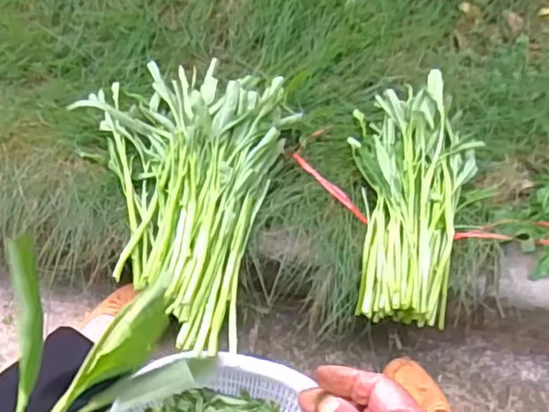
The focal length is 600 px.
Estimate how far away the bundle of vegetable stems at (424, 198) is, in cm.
78.4
